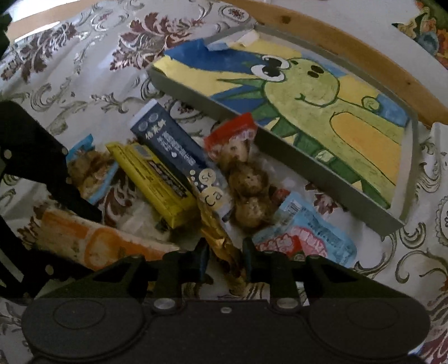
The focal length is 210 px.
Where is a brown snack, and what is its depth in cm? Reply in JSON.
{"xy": [248, 181], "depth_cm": 17.6}
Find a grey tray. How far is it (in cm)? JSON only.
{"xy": [381, 220], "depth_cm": 15.4}
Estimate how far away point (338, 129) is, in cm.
22.8
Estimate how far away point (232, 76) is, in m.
0.272
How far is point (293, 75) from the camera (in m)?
0.278
